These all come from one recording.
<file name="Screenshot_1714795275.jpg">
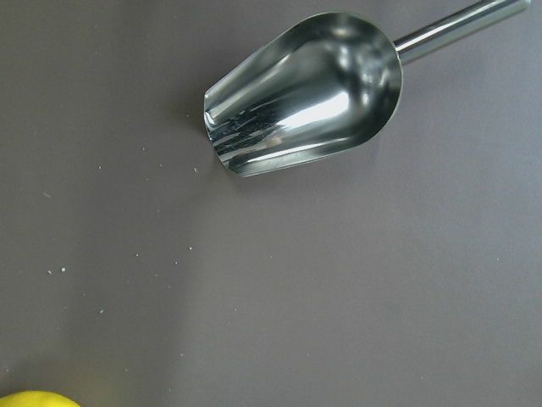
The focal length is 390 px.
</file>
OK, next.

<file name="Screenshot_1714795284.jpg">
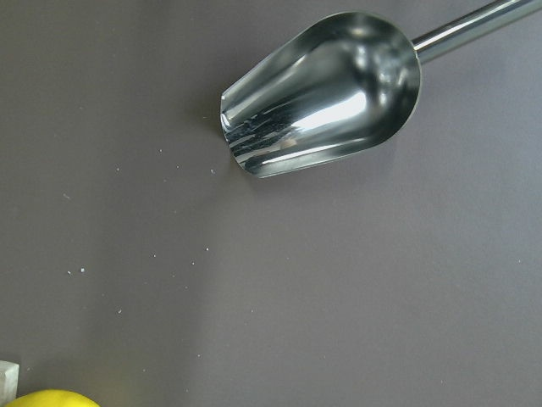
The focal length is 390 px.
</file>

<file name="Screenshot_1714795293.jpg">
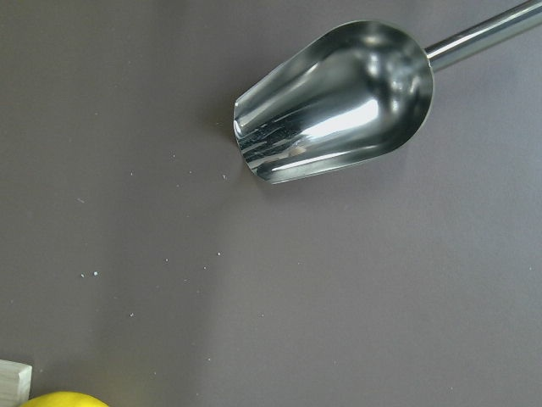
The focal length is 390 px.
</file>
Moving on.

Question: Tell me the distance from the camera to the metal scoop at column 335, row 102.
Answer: around 28.8 centimetres

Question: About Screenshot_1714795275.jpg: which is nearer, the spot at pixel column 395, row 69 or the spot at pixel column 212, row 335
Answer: the spot at pixel column 395, row 69

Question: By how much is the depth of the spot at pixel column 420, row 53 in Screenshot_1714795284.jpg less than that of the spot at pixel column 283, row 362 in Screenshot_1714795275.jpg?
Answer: 5.6 centimetres

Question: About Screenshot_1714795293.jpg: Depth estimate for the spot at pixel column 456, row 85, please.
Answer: around 31.5 centimetres

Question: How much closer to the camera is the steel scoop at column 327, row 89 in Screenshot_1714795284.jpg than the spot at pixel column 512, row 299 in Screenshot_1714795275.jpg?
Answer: 4.3 centimetres

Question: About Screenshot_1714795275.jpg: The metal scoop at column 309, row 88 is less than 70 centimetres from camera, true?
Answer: yep

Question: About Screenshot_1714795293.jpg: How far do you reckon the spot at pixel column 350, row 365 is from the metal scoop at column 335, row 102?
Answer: around 21.1 centimetres

